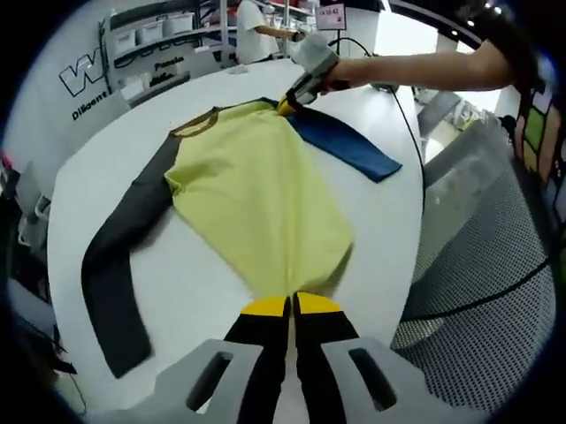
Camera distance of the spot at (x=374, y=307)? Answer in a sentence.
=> The spot at (x=374, y=307) is at a depth of 14.4 cm.
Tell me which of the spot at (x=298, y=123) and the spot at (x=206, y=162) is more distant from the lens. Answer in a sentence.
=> When the spot at (x=298, y=123) and the spot at (x=206, y=162) are compared by camera distance, the farther is the spot at (x=298, y=123).
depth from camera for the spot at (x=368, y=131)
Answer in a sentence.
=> The spot at (x=368, y=131) sits 35.2 cm from the camera.
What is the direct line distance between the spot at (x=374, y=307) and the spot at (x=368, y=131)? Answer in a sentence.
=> Going straight from the spot at (x=374, y=307) to the spot at (x=368, y=131) covers 34.8 cm.
